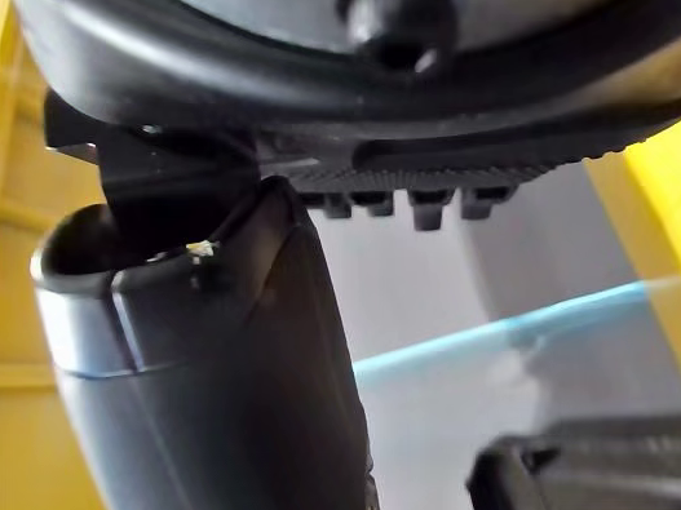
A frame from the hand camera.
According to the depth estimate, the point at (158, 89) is 2.3 in from the camera.
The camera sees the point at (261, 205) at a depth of 2.6 in.
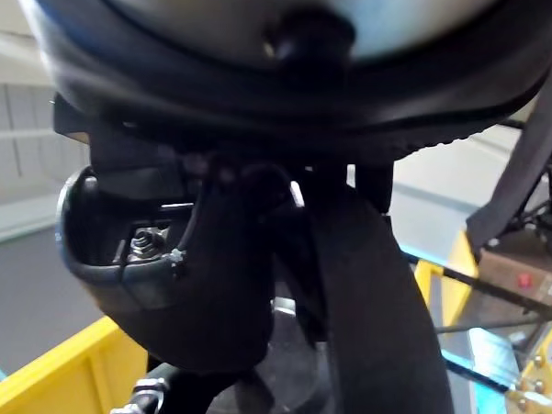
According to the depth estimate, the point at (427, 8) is 1.7 in from the camera.
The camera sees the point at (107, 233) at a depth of 2.4 in.
